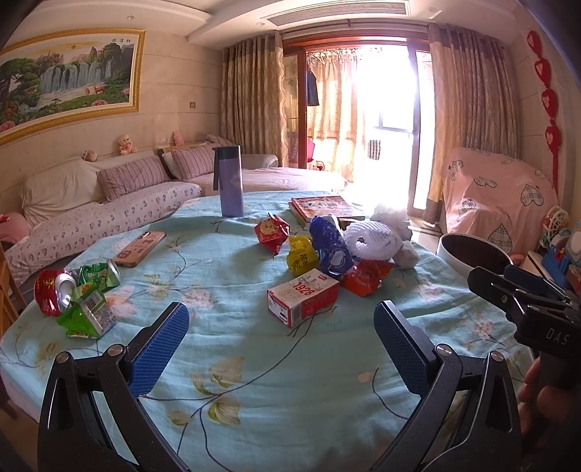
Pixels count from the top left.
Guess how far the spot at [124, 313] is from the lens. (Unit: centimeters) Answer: 25.1
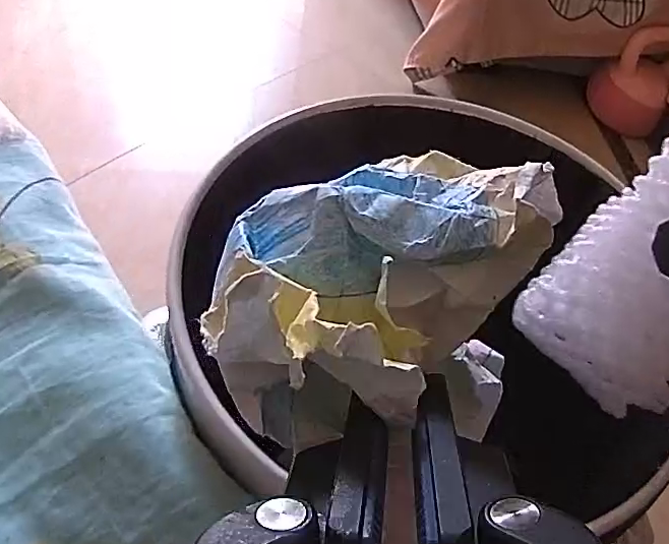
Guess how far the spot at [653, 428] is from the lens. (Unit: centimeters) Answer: 20.1
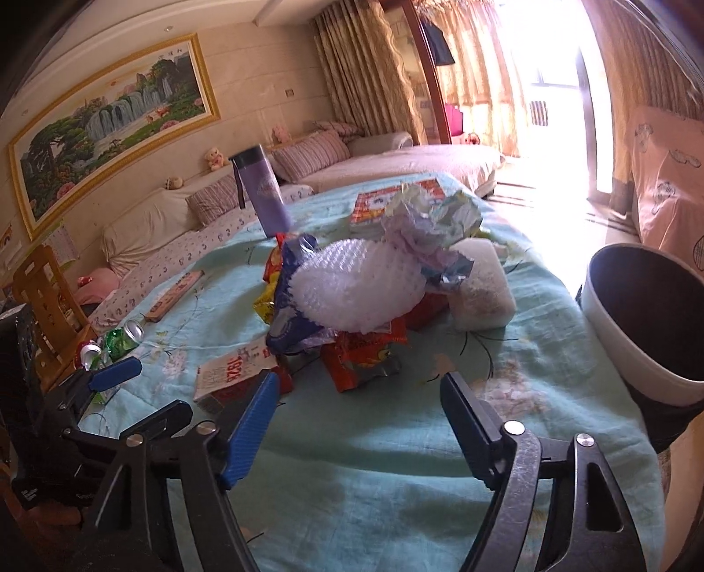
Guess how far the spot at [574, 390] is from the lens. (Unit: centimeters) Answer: 12.9
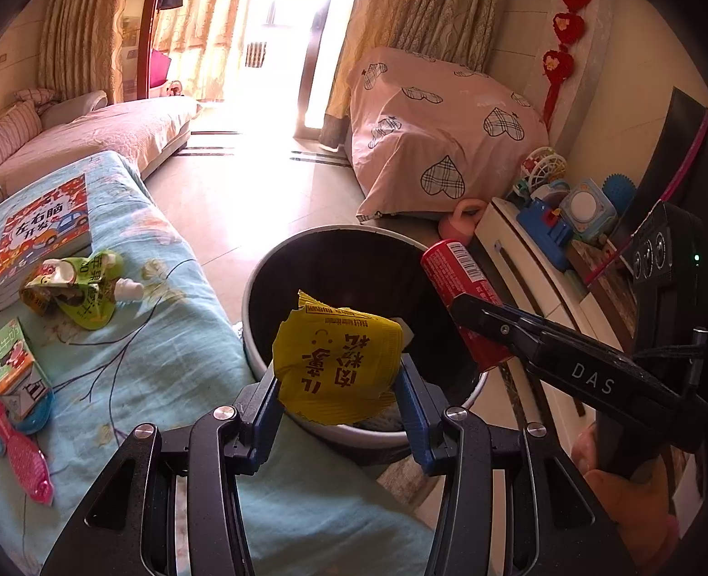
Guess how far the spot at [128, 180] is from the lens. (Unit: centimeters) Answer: 30.6
